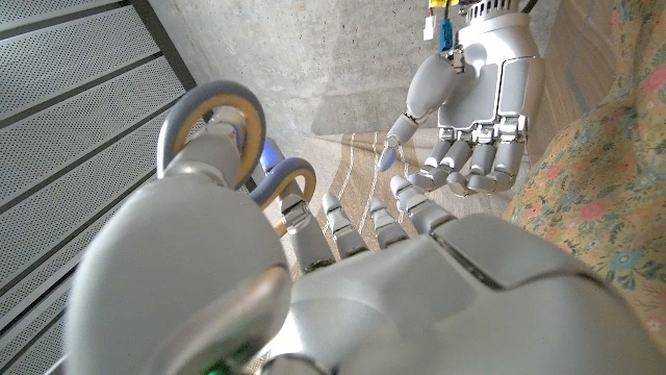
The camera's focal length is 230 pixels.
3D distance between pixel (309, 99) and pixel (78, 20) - 90.6 centimetres.
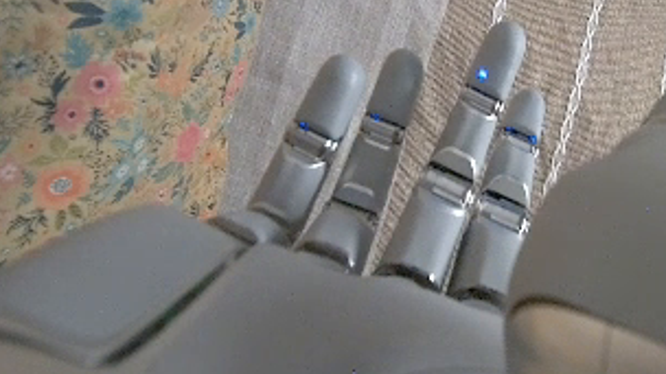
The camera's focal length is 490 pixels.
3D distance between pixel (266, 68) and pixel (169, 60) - 23.3 centimetres.
